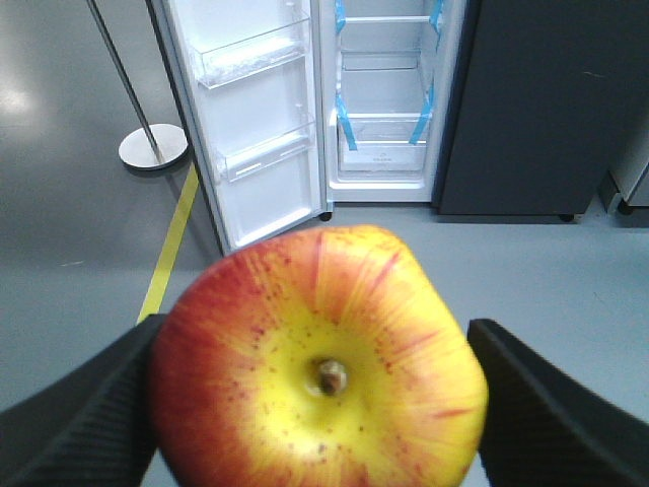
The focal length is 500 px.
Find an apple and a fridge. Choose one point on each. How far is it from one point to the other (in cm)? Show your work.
Apple: at (314, 364), depth ≈ 10.3 cm
Fridge: at (311, 101), depth ≈ 132.4 cm
Offset in the image plane ≈ 36.5 cm
Depth offset = 132.4 - 10.3 = 122.1 cm
Total distance = √(offset in the image plane² + depth offset²) = √(36.5² + 122.1²) = 127.4 cm
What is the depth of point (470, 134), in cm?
141.6
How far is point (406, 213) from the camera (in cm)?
172.4
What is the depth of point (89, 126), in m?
2.168
